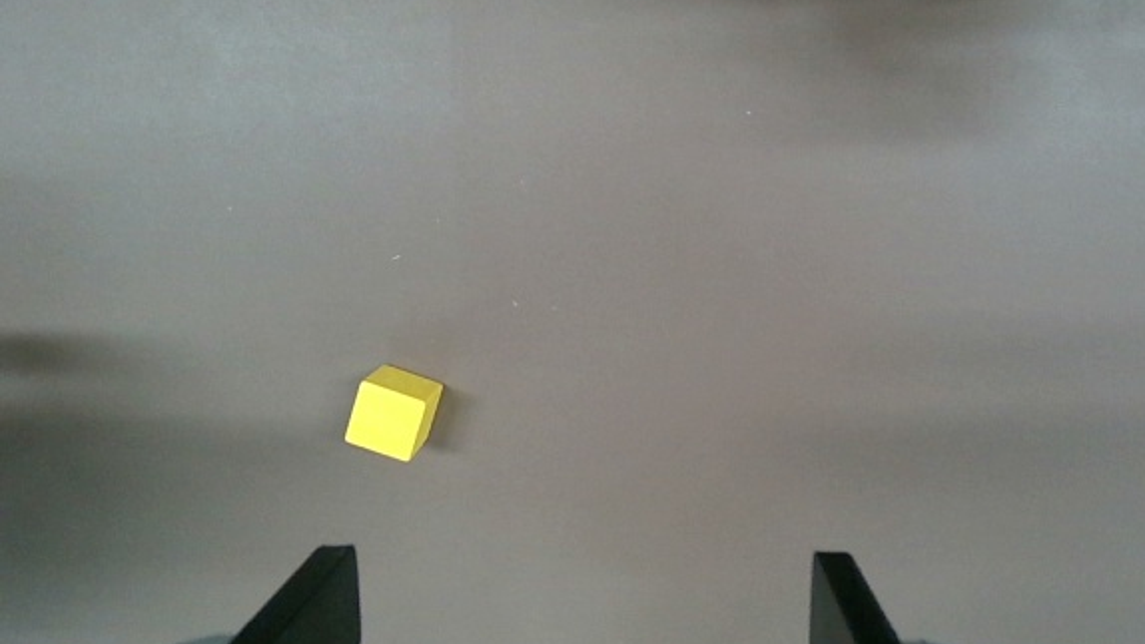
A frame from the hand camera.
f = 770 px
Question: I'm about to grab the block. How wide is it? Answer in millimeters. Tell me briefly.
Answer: That'd be about 56 mm.

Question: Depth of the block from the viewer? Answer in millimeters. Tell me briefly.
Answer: Its depth is about 553 mm.

